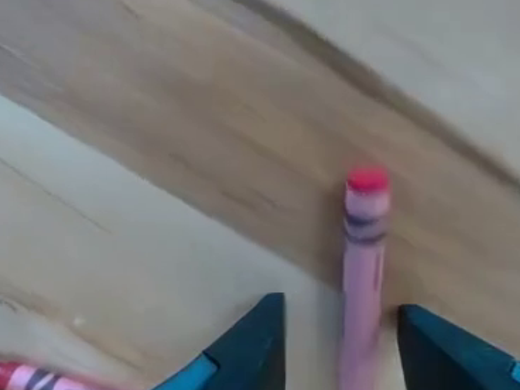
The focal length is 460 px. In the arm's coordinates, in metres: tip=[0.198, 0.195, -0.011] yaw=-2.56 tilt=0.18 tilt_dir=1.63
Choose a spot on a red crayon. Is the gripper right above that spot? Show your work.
Red crayon: at (358, 320)
Going straight down, the gripper lands at: (354, 319)
Error right in the picture ~ 0.001 m
Error up in the picture ~ 0.004 m
Picture right, in the arm's axes = (cos(yaw), sin(yaw)) = (cos(-2.56), sin(-2.56)) = (-0.836, -0.549)
Picture up, in the arm's axes = (-sin(yaw), cos(yaw)) = (0.549, -0.836)
Move = error right * picture right + error up * picture up = 0.001 * (-0.836, -0.549) + 0.004 * (0.549, -0.836) = (0.001, -0.004) m
Goal = tip + move = (0.198, 0.195) + (0.001, -0.004) = (0.199, 0.191) m
Distance to move = sqrt(0.001**2 + (-0.004)**2) = 0.004 m
Lined up (within 0.02 m)? 0.004 < 0.02, so yes
